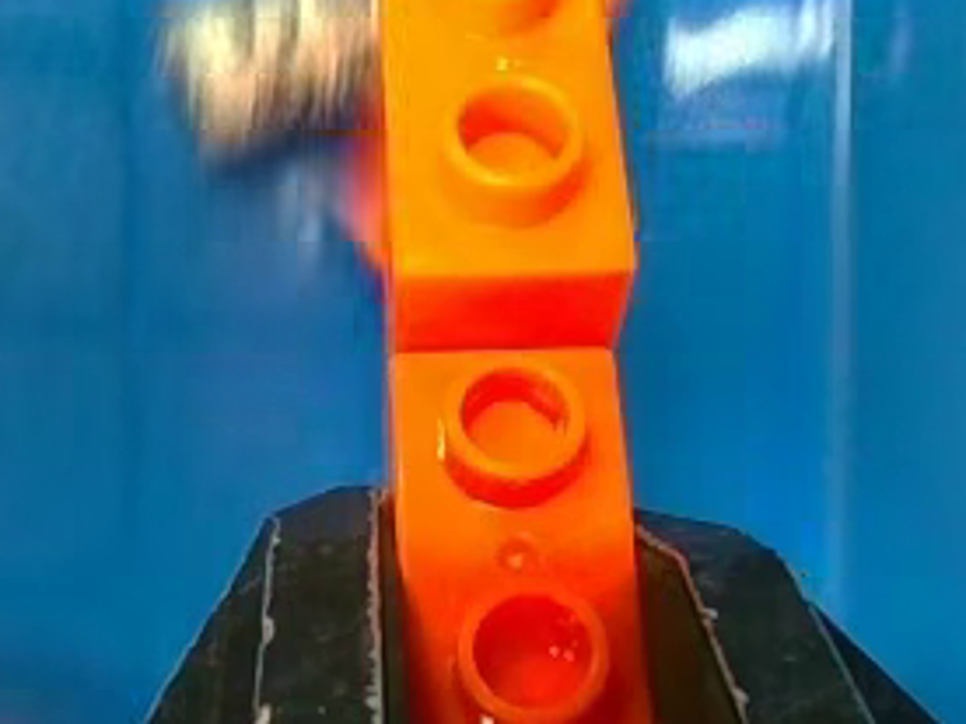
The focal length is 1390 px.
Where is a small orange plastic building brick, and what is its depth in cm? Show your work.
Pixel: (505, 169)
Edge pixels: (382, 128), (613, 114)
Span in the image = √((613 − 382)² + (128 − 114)²) = 231 px
True span ≈ 1.7 cm
Depth = focal length × true span / span in the image = 1390 × 1.7 / 231 = 10.2 cm
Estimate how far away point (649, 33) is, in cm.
14.7
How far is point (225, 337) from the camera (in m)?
0.137
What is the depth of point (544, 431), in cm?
9.7
